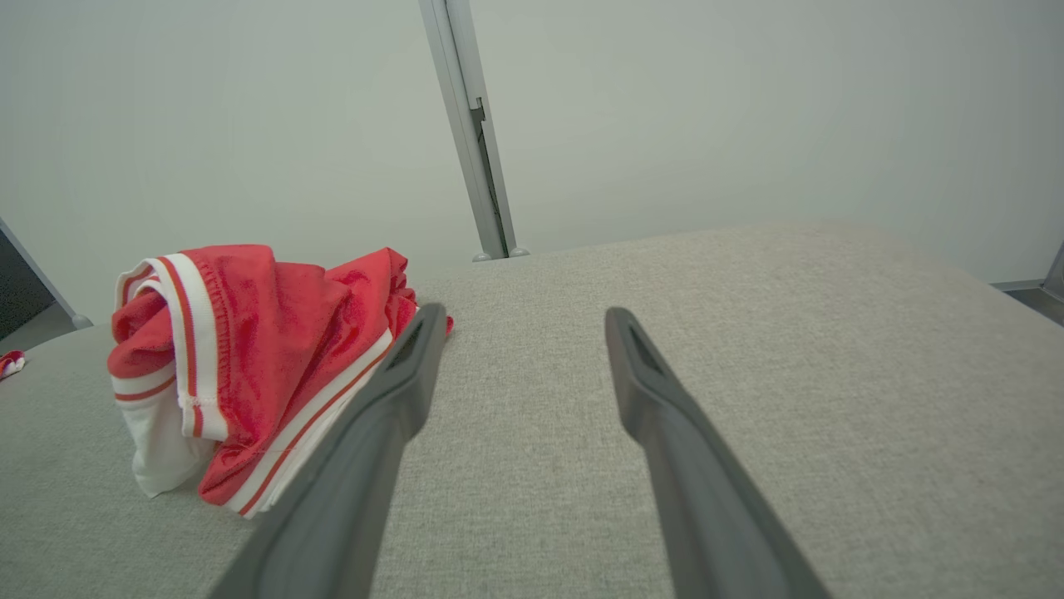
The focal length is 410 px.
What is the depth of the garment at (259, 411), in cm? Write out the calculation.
True size ≈ 13.6 cm
Edge pixels: (258, 511), (263, 246)
Size in pixels = √((263 − 258)² + (511 − 246)²) = 265 px
Distance = focal length × true size / size in pixels = 410 × 13.6 / 265 = 21.0 cm
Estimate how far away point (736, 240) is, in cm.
39.2
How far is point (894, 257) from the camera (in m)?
0.327
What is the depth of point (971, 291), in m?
0.276
